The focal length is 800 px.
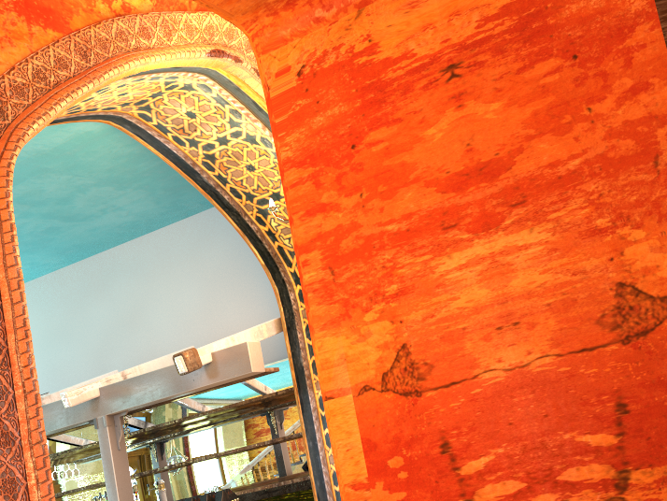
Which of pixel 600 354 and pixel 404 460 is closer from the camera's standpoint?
pixel 600 354

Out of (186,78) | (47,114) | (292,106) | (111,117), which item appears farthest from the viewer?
(111,117)

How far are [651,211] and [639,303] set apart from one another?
207mm

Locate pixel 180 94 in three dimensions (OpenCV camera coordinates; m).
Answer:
(-1.12, -1.13, 6.32)

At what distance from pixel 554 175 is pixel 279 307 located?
597 centimetres

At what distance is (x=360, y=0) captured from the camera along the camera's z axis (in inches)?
86.3

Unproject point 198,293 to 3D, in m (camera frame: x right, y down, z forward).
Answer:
(-1.44, 0.48, 9.05)

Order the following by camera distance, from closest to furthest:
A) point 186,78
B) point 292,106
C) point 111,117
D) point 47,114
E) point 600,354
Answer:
point 600,354, point 292,106, point 47,114, point 186,78, point 111,117

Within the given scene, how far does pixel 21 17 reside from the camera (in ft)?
15.2

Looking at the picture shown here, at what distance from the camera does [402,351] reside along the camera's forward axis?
6.61 feet

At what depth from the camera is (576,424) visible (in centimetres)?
174

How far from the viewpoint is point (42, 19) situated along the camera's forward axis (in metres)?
4.76

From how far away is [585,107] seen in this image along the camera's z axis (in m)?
1.83

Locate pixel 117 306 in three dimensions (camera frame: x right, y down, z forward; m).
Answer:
(-2.43, 0.66, 9.68)

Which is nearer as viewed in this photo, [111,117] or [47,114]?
[47,114]

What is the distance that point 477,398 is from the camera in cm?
188

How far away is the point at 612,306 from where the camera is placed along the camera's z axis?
1732 mm

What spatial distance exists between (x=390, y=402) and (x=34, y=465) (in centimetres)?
233

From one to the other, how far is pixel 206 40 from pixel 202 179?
1.63 meters

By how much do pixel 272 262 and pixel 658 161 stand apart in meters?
6.04

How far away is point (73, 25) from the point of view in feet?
16.2

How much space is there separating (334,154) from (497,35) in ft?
1.72

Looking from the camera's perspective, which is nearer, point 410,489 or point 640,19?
point 640,19
